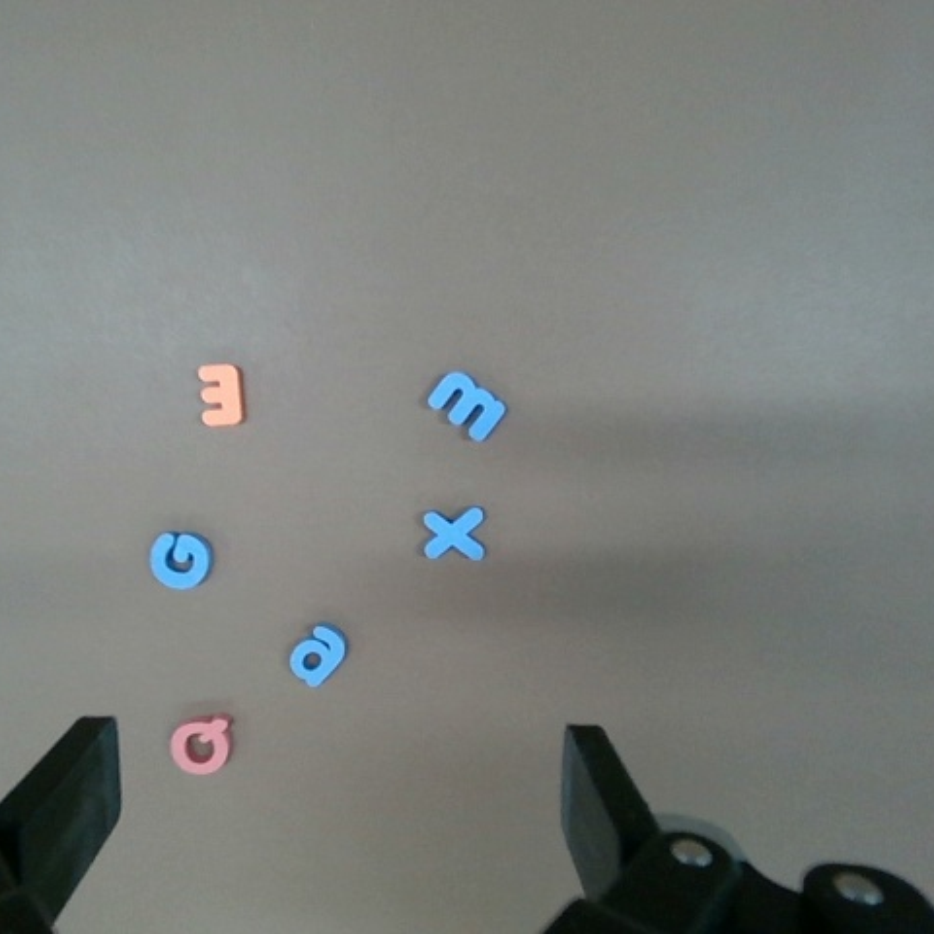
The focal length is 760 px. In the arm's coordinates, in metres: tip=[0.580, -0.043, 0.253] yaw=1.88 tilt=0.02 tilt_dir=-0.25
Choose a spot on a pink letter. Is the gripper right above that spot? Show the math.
Pink letter: pixel (205, 742)
Going straight down, the gripper lands at: (375, 540)
Offset right in the picture: about -0.100 m
Offset up in the picture: about -0.117 m
Picture right, in the arm's axes = (cos(yaw), sin(yaw)) = (cos(1.88), sin(1.88)) = (-0.304, 0.953)
Picture up, in the arm's axes = (-sin(yaw), cos(yaw)) = (-0.953, -0.304)
Move = offset right * picture right + offset up * picture up = -0.100 * (-0.304, 0.953) + (-0.117) * (-0.953, -0.304) = (0.142, -0.060) m
Target = tip + move = (0.580, -0.043) + (0.142, -0.060) = (0.722, -0.103) m
Length of the move = sqrt(0.142^2 + (-0.060)^2) = 0.154 m
Lined up (within 0.02 m)? 0.154 >= 0.02, so no
